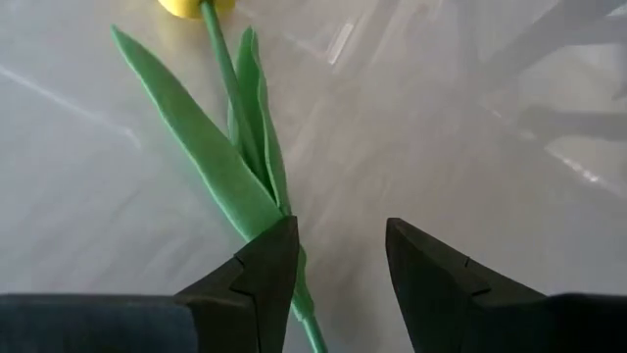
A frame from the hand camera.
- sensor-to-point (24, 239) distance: 8.7 centimetres
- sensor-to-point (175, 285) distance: 9.6 centimetres
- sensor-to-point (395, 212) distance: 11.9 centimetres
